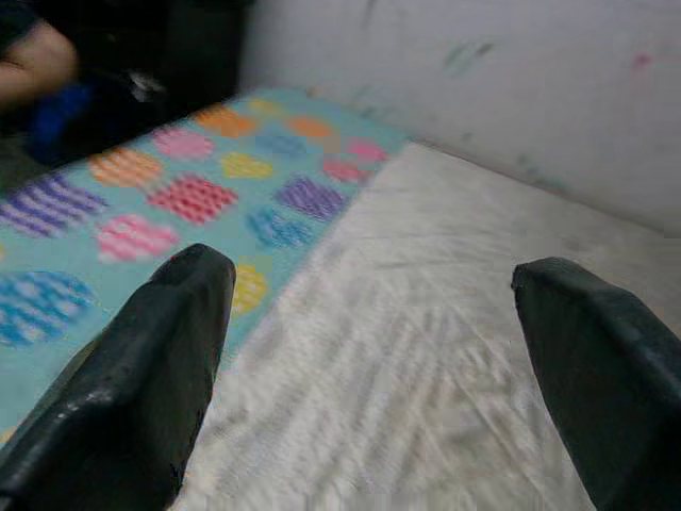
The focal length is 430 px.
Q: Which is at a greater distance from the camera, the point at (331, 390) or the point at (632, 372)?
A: The point at (331, 390).
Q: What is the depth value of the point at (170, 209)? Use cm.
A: Around 76.2 cm.
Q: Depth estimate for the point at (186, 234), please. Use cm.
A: Around 71.9 cm.
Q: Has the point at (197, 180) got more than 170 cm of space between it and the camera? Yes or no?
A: No.
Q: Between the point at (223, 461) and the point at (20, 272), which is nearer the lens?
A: The point at (223, 461).
